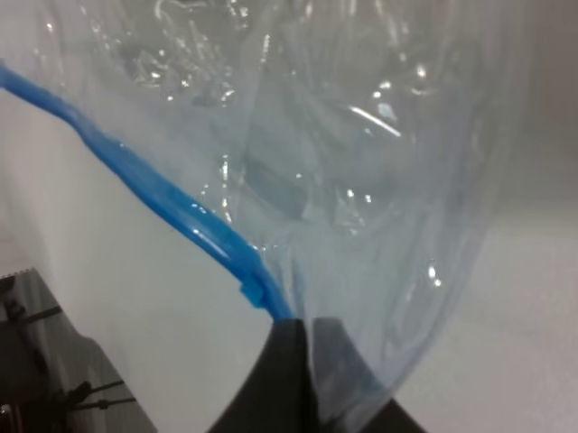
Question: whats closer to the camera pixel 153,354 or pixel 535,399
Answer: Pixel 535,399.

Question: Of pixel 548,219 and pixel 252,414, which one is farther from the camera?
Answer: Pixel 548,219.

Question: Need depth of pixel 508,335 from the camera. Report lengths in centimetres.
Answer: Approx. 14.1 cm.

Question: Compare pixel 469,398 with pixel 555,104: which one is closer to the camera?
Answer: Pixel 555,104.

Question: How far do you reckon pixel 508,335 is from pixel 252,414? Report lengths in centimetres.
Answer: Approx. 8.6 cm.

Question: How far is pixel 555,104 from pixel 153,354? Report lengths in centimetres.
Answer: Approx. 26.6 cm.

